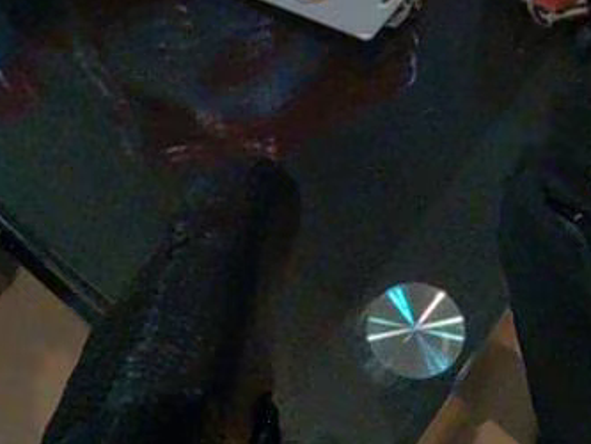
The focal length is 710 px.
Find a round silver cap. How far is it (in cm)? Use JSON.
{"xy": [412, 333], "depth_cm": 21.6}
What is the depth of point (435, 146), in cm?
24.6
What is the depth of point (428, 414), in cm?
20.5
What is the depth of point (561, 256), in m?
0.08
